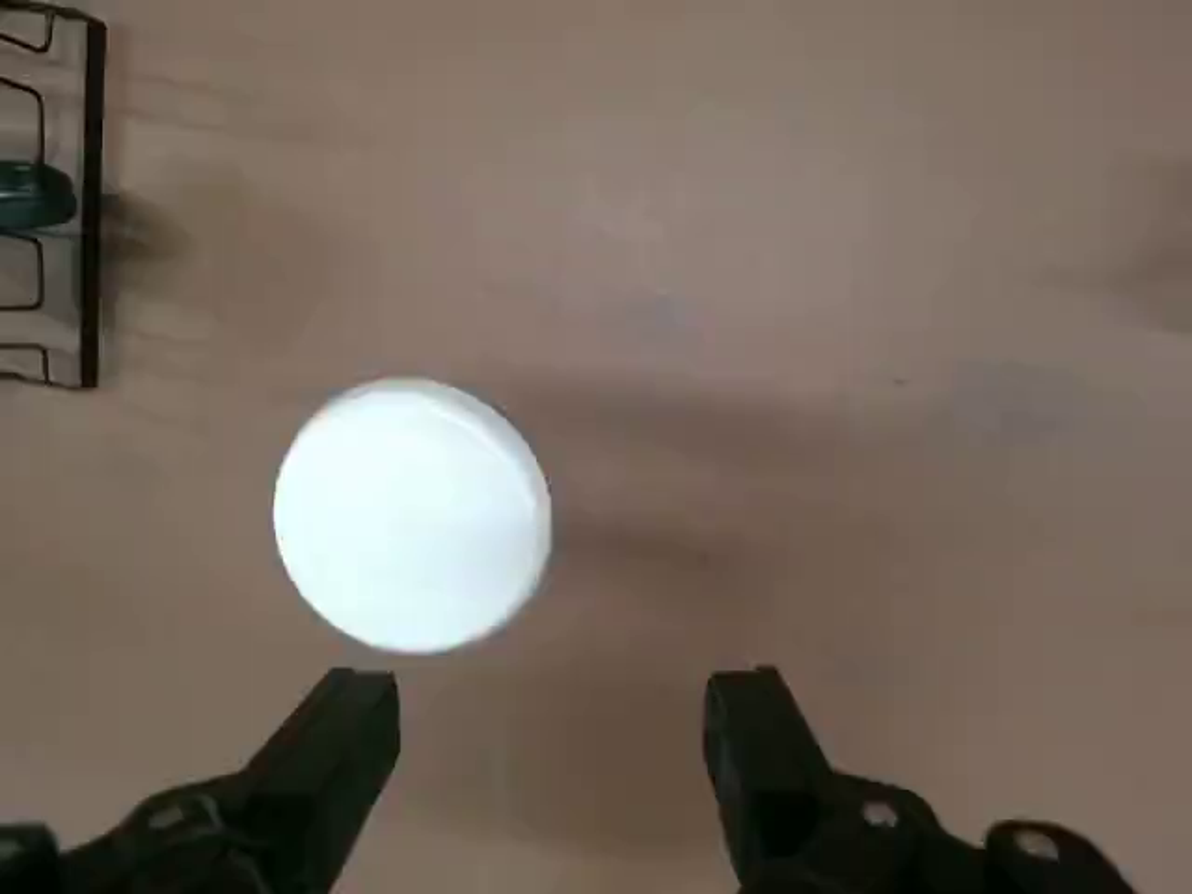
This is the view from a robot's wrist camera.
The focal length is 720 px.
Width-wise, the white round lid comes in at 173 mm.
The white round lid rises 39 mm from the table.
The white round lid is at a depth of 438 mm.
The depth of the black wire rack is 371 mm.
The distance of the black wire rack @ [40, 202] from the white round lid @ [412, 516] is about 253 mm.
